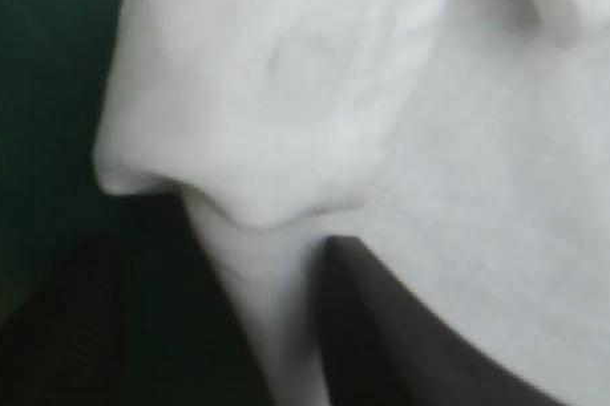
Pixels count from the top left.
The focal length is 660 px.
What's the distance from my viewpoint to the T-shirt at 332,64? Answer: About 11 cm
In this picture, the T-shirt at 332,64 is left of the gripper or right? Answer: Right
